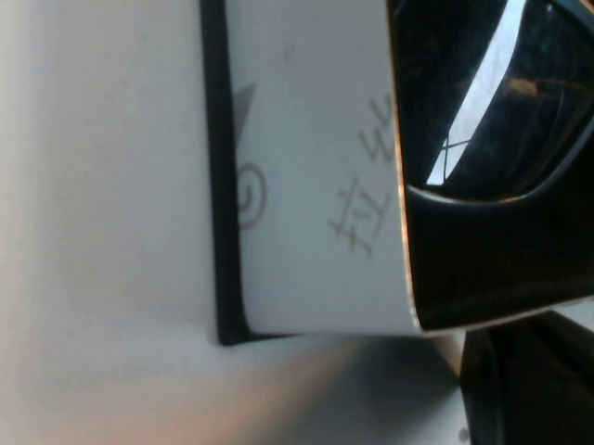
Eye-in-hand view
what depth is pixel (238, 222) at
1. 9.2 cm 2. 5.9 cm
Answer:
1
what depth is pixel (470, 397) at
1. 15.8 cm 2. 7.1 cm 3. 10.6 cm
Answer:
3
what depth is pixel (471, 395) at
1. 16.4 cm 2. 10.5 cm
Answer:
2
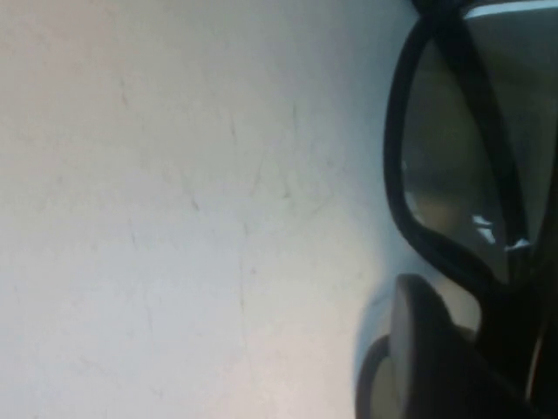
what depth is pixel (209, 381) at
1. 32.5 cm 2. 15.6 cm
Answer:
2
what depth is pixel (256, 125) at
1. 59.2 cm 2. 21.6 cm 3. 35.8 cm 4. 13.1 cm
Answer:
4
what depth is pixel (268, 261) at
1. 28.0 cm 2. 54.6 cm 3. 14.3 cm
Answer:
3
